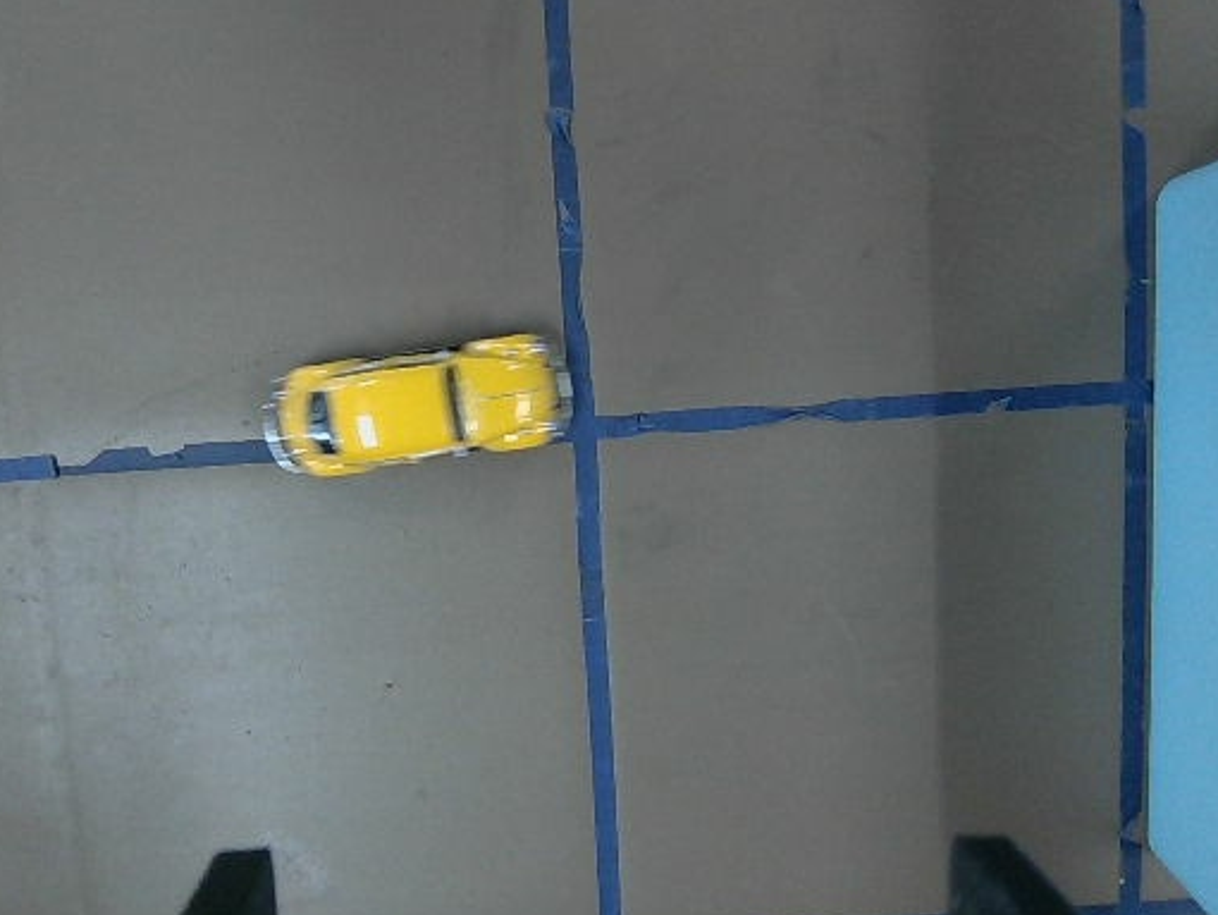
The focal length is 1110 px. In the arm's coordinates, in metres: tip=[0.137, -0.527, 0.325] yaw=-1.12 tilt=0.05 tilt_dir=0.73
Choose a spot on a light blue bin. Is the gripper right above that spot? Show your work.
Light blue bin: pixel (1216, 694)
Spot straight below the gripper: (563, 551)
Offset right in the image ≈ 0.257 m
Offset up in the image ≈ -0.054 m
Image right, in the arm's axes = (cos(yaw), sin(yaw)) = (cos(-1.12), sin(-1.12)) = (0.436, -0.900)
Image up, in the arm's axes = (-sin(yaw), cos(yaw)) = (0.900, 0.436)
Move = offset right * image right + offset up * image up = 0.257 * (0.436, -0.900) + (-0.054) * (0.900, 0.436) = (0.063, -0.255) m
New position = tip + move = (0.137, -0.527) + (0.063, -0.255) = (0.200, -0.782) m
Length of the move = sqrt(0.063^2 + (-0.255)^2) = 0.263 m
Lined up (within 0.02 m)? 0.263 >= 0.02, so no
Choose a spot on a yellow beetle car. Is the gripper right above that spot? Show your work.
Yellow beetle car: pixel (345, 419)
Spot straight below the gripper: (563, 551)
Offset right in the image ≈ -0.089 m
Offset up in the image ≈ 0.061 m
Image right, in the arm's axes = (cos(yaw), sin(yaw)) = (cos(-1.12), sin(-1.12)) = (0.436, -0.900)
Image up, in the arm's axes = (-sin(yaw), cos(yaw)) = (0.900, 0.436)
Move = offset right * image right + offset up * image up = -0.089 * (0.436, -0.900) + 0.061 * (0.900, 0.436) = (0.016, 0.107) m
New position = tip + move = (0.137, -0.527) + (0.016, 0.107) = (0.153, -0.420) m
Length of the move = sqrt(0.016^2 + 0.107^2) = 0.108 m
Lined up (within 0.02 m)? 0.108 >= 0.02, so no
